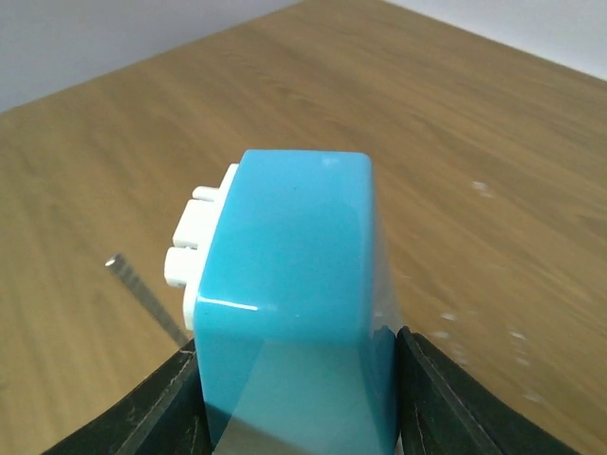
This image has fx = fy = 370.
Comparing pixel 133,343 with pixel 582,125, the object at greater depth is pixel 582,125.
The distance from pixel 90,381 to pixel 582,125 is 0.496 metres.
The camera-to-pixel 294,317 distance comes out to 0.053 metres.
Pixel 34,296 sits 0.283 metres from the camera.
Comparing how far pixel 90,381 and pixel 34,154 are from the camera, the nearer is pixel 90,381.
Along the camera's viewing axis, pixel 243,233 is 0.061 metres out.
